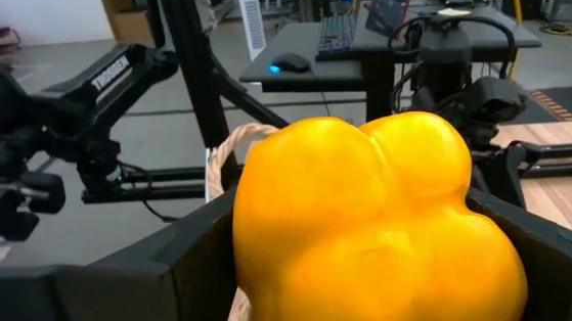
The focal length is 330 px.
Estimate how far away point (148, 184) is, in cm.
62.8
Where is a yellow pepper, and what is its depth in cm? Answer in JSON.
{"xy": [364, 245], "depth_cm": 6.8}
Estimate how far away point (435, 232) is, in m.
0.07
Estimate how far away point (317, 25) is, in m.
1.32
